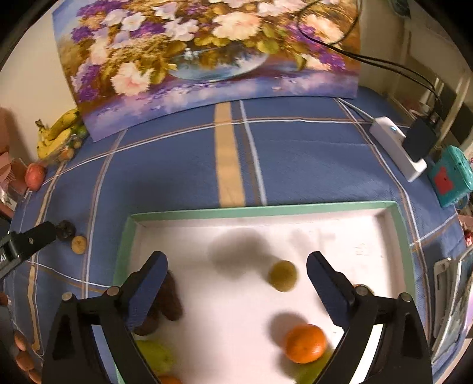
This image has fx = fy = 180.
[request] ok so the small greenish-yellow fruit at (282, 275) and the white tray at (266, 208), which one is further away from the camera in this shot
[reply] The white tray
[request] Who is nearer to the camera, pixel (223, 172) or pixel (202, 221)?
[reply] Pixel (202, 221)
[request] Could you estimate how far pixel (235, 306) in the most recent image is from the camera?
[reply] 14.1 cm
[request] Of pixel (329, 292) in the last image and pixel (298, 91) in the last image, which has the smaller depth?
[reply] Pixel (329, 292) in the last image
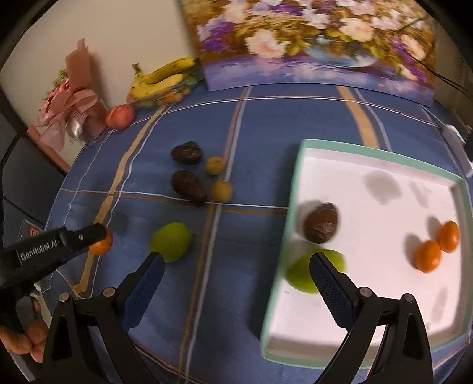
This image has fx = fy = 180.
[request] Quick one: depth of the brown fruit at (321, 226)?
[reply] 14.4 cm
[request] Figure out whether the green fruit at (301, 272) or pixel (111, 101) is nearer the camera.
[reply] The green fruit at (301, 272)
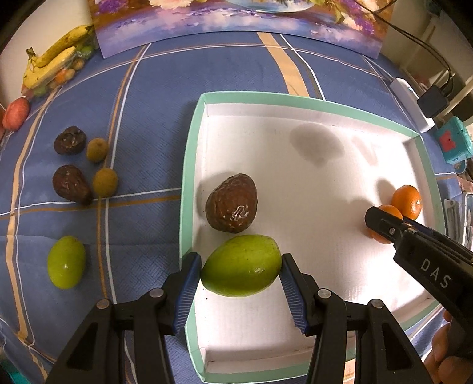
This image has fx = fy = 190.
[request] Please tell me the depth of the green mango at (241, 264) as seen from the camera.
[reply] 10.1 cm
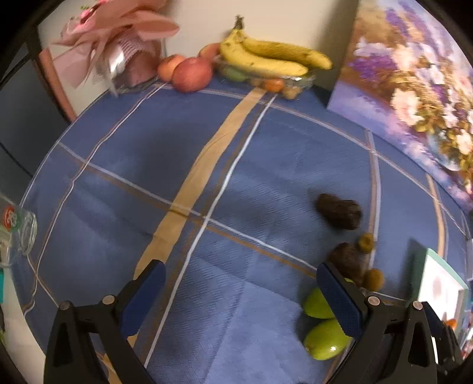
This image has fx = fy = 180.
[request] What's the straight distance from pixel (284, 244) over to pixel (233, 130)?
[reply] 16.5 cm
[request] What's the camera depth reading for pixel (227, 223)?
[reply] 18.2 cm
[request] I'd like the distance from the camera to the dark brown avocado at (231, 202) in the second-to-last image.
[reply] 11.8 cm
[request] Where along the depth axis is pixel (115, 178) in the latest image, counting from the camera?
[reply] 20.0 cm
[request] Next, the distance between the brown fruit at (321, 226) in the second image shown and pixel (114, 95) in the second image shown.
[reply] 73.3 cm
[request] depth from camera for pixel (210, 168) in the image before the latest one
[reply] 15.4 cm
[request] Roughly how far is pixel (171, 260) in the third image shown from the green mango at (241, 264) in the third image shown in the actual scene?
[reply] 6.3 cm
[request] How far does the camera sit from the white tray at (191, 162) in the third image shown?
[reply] 13.0 cm
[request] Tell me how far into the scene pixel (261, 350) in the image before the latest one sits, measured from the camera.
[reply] 11.0 cm
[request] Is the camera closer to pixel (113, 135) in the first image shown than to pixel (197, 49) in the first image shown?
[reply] No
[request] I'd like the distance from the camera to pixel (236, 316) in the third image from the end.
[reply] 15.1 cm
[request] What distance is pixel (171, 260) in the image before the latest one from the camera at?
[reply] 13.2 cm
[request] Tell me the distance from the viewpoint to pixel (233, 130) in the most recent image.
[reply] 23.4 cm
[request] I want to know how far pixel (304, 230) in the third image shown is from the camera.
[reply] 14.2 cm
